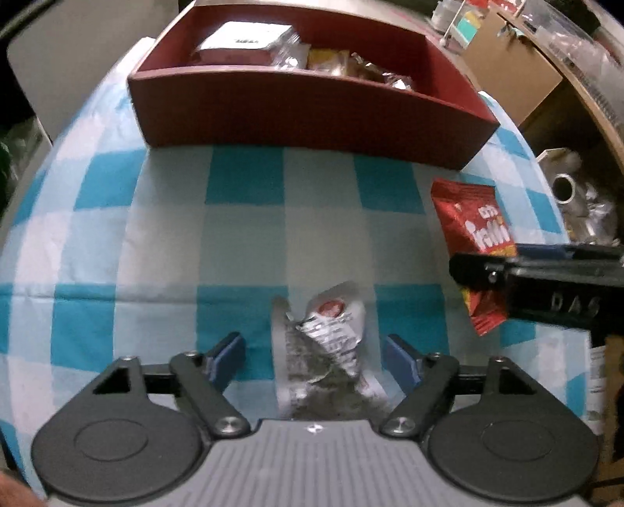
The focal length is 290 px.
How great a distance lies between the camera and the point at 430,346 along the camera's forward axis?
17.8 cm

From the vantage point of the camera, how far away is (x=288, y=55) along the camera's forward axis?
185mm

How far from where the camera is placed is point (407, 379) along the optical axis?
0.108m

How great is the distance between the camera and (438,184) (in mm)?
161

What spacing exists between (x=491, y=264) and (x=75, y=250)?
25.0 cm

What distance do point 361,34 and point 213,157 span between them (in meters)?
0.234

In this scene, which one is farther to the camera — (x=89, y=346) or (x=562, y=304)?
(x=89, y=346)

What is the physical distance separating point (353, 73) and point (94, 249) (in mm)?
271

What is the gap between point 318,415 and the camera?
0.136m

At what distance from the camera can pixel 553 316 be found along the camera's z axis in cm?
7.7

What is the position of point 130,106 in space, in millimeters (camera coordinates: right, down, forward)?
(-171, -154, 197)

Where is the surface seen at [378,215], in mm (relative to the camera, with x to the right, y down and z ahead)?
(46, -40, 203)

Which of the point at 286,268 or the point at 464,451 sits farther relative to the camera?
the point at 286,268

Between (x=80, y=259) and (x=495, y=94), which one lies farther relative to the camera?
(x=495, y=94)

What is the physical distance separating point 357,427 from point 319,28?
1.165ft

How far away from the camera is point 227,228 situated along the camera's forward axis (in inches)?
6.94

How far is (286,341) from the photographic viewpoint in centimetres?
14.3

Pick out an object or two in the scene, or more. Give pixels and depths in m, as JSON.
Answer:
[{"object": "crumpled silver-white snack packet", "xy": [332, 351], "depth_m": 0.139}, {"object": "dark red box", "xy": [312, 113], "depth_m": 0.178}]
